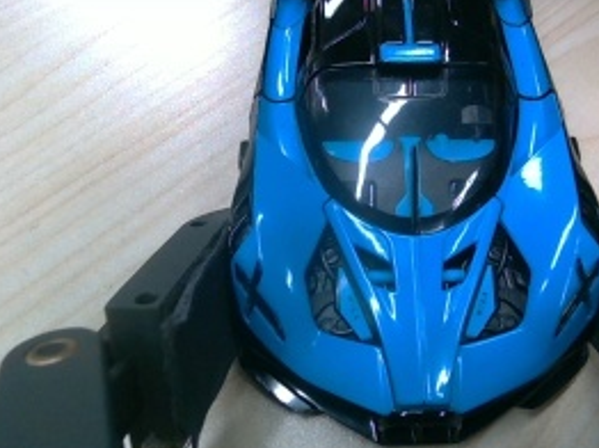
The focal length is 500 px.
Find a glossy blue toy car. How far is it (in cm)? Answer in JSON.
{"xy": [414, 238], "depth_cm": 7.6}
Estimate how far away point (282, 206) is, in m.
0.080
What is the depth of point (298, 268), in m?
0.077
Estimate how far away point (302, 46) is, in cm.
9.0
